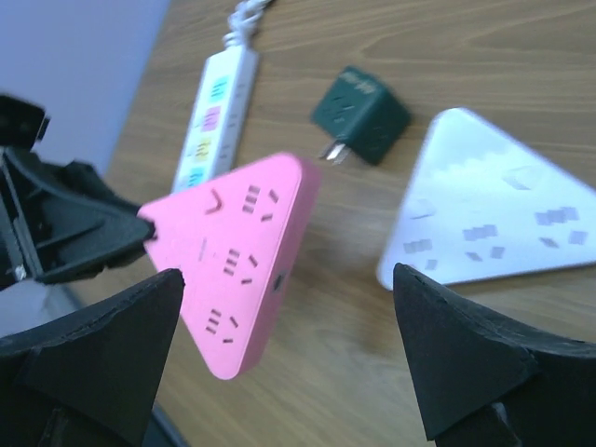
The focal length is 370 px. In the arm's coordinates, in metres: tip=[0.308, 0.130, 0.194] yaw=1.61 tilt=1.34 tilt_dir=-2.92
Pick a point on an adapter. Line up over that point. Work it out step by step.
Adapter: at (230, 232)
Spot straight below the gripper: (438, 320)
Error right in the picture ≈ -0.074 m
Error up in the picture ≈ 0.048 m
Picture right, in the arm's axes = (cos(yaw), sin(yaw)) = (cos(1.61), sin(1.61)) = (-0.039, 0.999)
Picture up, in the arm's axes = (-sin(yaw), cos(yaw)) = (-0.999, -0.039)
Move = error right * picture right + error up * picture up = -0.074 * (-0.039, 0.999) + 0.048 * (-0.999, -0.039) = (-0.045, -0.076) m
Goal = tip + move = (0.308, 0.130) + (-0.045, -0.076) = (0.263, 0.054) m
Distance to move = sqrt((-0.045)^2 + (-0.076)^2) = 0.088 m
Lined up to begin with (within 0.02 m)? 0.088 >= 0.02, so no
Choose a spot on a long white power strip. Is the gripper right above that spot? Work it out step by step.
Long white power strip: at (228, 76)
Spot straight below the gripper: (438, 320)
Error right in the picture ≈ -0.200 m
Error up in the picture ≈ 0.324 m
Picture right, in the arm's axes = (cos(yaw), sin(yaw)) = (cos(1.61), sin(1.61)) = (-0.039, 0.999)
Picture up, in the arm's axes = (-sin(yaw), cos(yaw)) = (-0.999, -0.039)
Move = error right * picture right + error up * picture up = -0.200 * (-0.039, 0.999) + 0.324 * (-0.999, -0.039) = (-0.316, -0.212) m
Goal = tip + move = (0.308, 0.130) + (-0.316, -0.212) = (-0.008, -0.082) m
Distance to move = sqrt((-0.316)^2 + (-0.212)^2) = 0.381 m
Lined up (within 0.02 m)? 0.381 >= 0.02, so no
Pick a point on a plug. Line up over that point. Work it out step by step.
Plug: at (358, 112)
Spot straight below the gripper: (438, 320)
Error right in the picture ≈ -0.013 m
Error up in the picture ≈ 0.156 m
Picture right, in the arm's axes = (cos(yaw), sin(yaw)) = (cos(1.61), sin(1.61)) = (-0.039, 0.999)
Picture up, in the arm's axes = (-sin(yaw), cos(yaw)) = (-0.999, -0.039)
Move = error right * picture right + error up * picture up = -0.013 * (-0.039, 0.999) + 0.156 * (-0.999, -0.039) = (-0.155, -0.019) m
Goal = tip + move = (0.308, 0.130) + (-0.155, -0.019) = (0.153, 0.111) m
Distance to move = sqrt((-0.155)^2 + (-0.019)^2) = 0.156 m
Lined up to begin with (within 0.02 m)? 0.156 >= 0.02, so no
